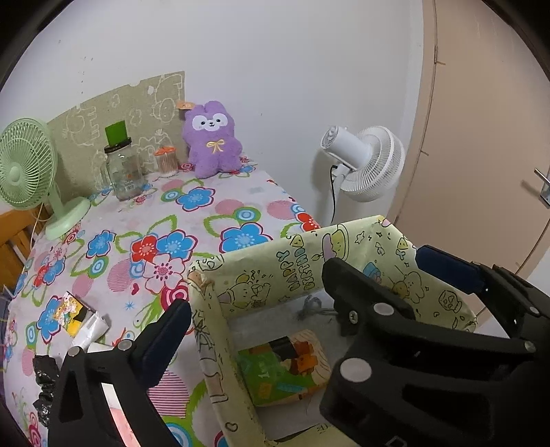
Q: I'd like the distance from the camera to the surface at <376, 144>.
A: 0.59 m.
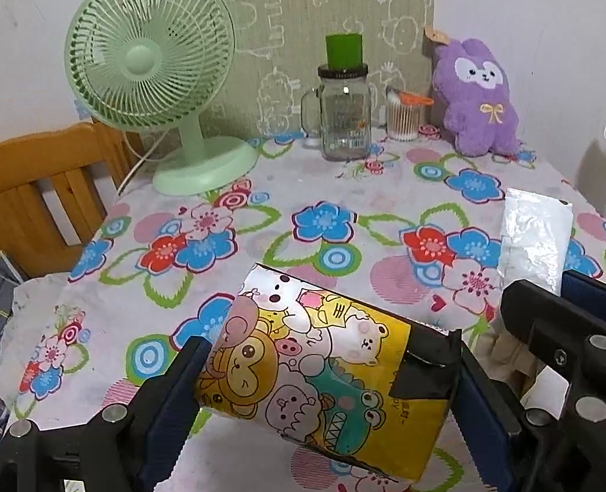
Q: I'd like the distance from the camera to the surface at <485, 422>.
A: 0.07 m.
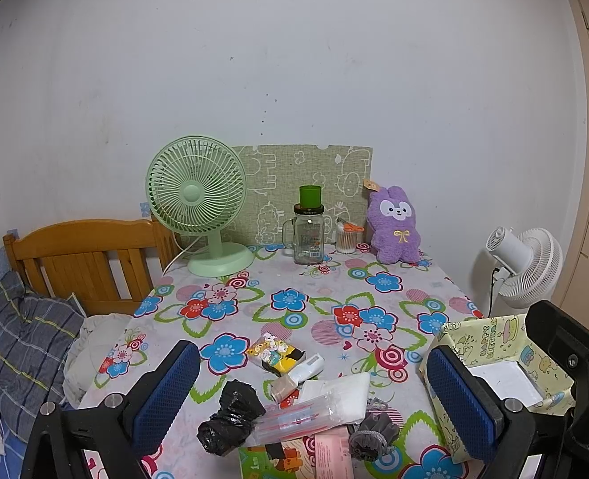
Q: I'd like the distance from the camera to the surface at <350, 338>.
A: 0.42 m.
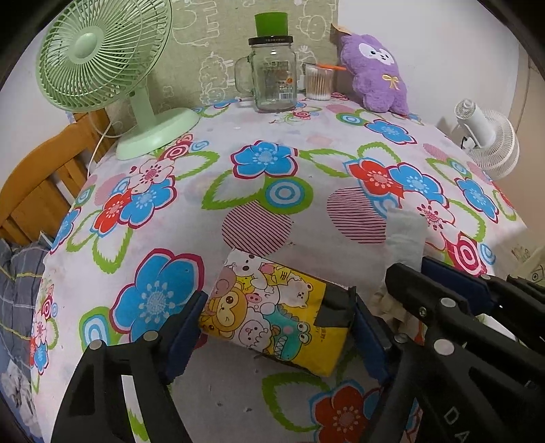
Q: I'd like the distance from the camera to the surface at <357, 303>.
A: 0.10 m.
